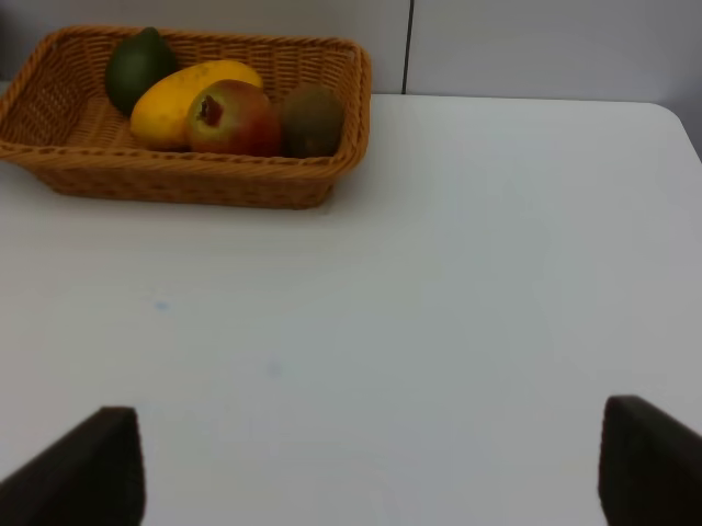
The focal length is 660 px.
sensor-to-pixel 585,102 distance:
68.0 cm
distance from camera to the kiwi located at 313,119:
55.0 cm
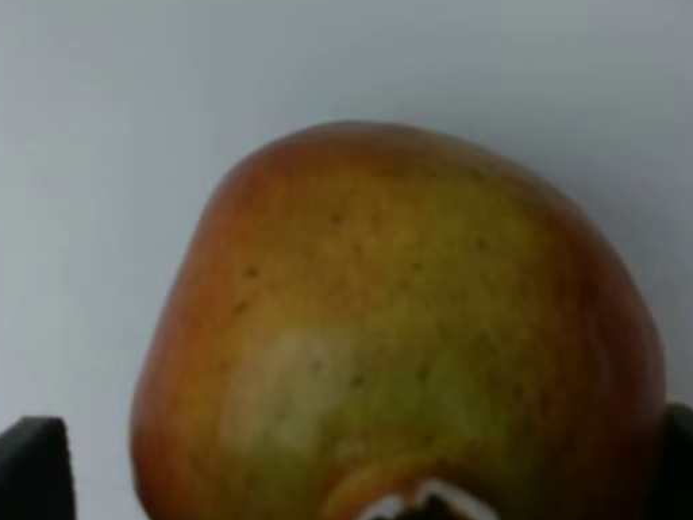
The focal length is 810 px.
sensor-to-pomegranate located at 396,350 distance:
9.0 cm
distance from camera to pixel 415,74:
17.3 cm
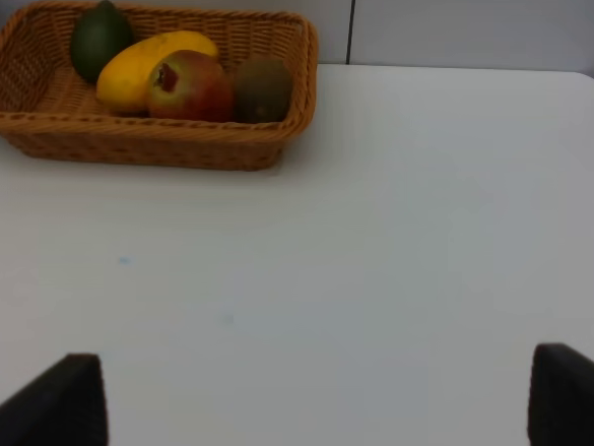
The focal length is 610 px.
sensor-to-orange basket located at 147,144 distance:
52.3 cm
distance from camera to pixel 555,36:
64.6 cm
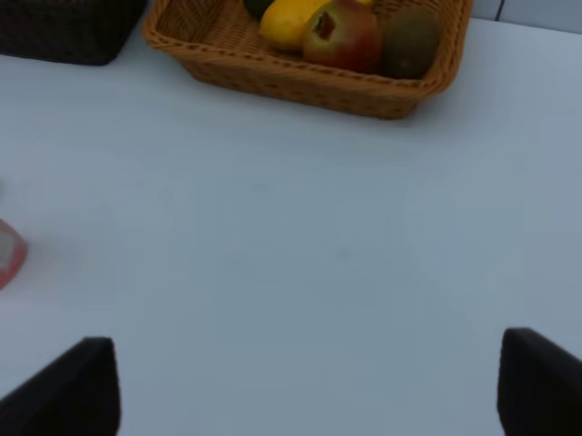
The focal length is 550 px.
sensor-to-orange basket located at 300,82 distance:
51.2 cm
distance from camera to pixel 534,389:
10.4 cm
